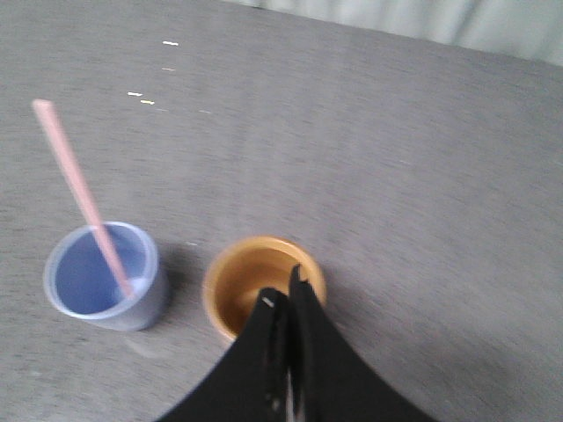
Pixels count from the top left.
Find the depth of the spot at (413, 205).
It's roughly 0.484 m from the lens.

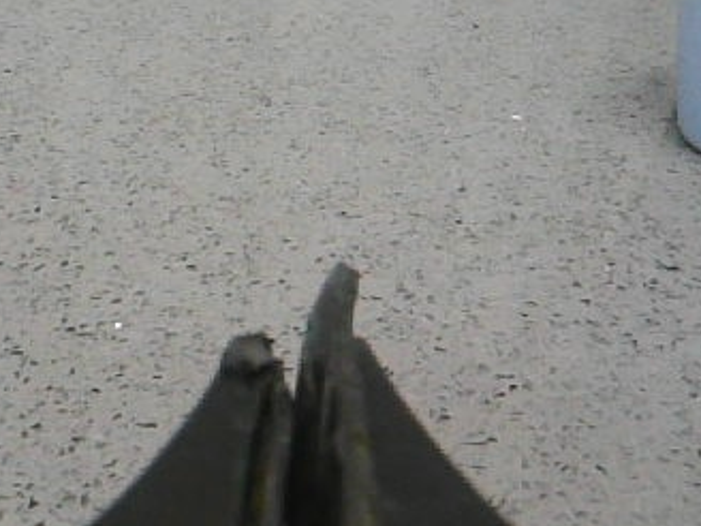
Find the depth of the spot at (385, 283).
It's roughly 0.274 m from the lens.

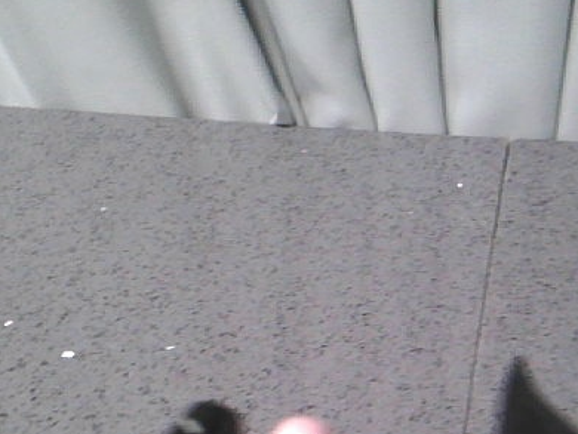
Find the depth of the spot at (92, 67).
It's roughly 0.537 m from the lens.

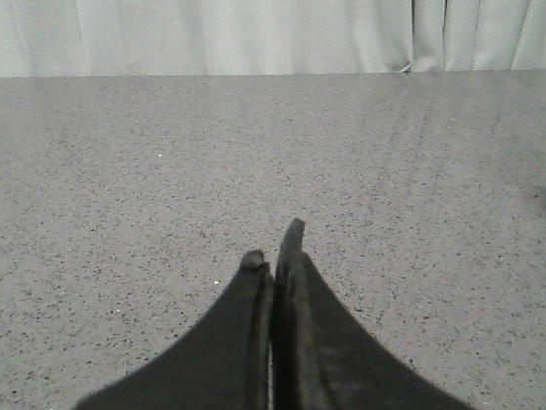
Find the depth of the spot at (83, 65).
It's roughly 0.766 m from the lens.

